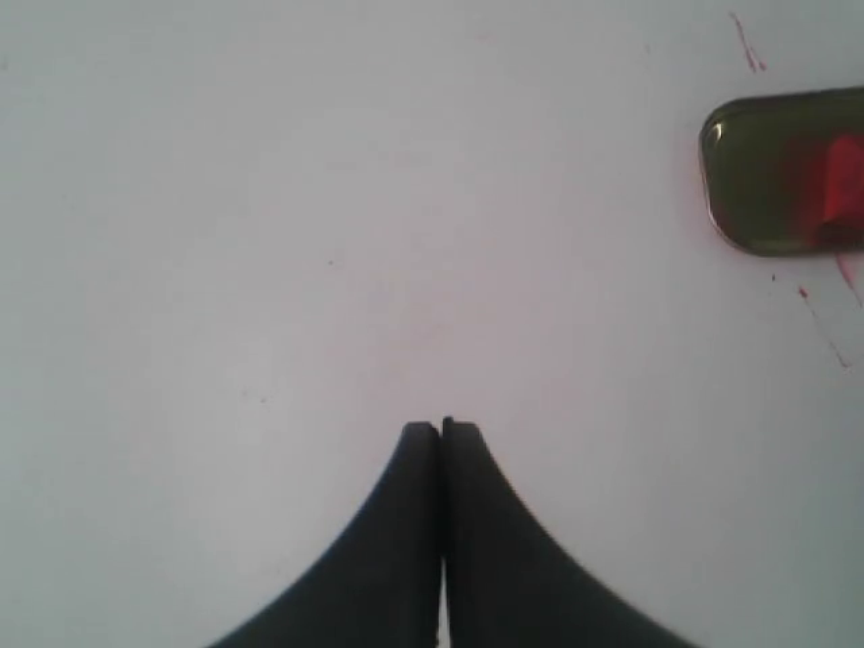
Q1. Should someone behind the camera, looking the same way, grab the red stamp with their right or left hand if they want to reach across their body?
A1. left

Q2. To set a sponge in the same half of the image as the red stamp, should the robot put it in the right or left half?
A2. right

